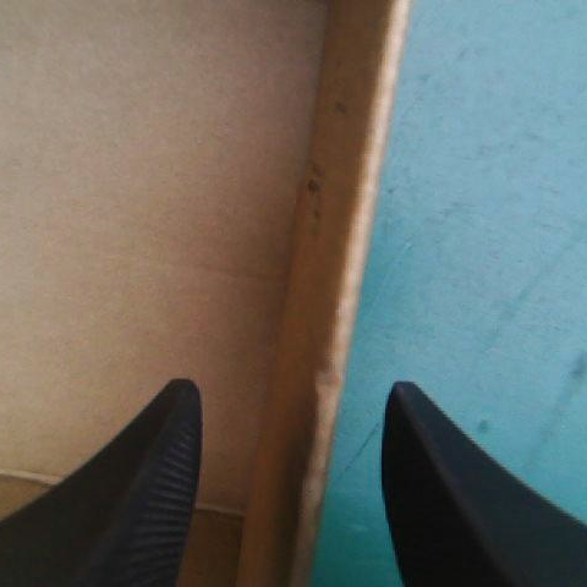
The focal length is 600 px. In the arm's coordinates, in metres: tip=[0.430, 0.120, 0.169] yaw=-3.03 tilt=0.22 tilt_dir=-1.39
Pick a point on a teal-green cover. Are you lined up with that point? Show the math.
Teal-green cover: pixel (521, 286)
Spot straight below the gripper: (291, 339)
Error right in the image: about 0.074 m
Error up in the image: about 0.016 m
Image right, in the arm's axes = (cos(yaw), sin(yaw)) = (cos(-3.03), sin(-3.03)) = (-0.994, -0.111)
Image up, in the arm's axes = (-sin(yaw), cos(yaw)) = (0.111, -0.994)
Move = error right * image right + error up * image up = 0.074 * (-0.994, -0.111) + 0.016 * (0.111, -0.994) = (-0.072, -0.024) m
New position = tip + move = (0.430, 0.120) + (-0.072, -0.024) = (0.358, 0.096) m
Length of the move = sqrt((-0.072)^2 + (-0.024)^2) = 0.076 m
Lined up (within 0.02 m)? 0.076 >= 0.02, so no
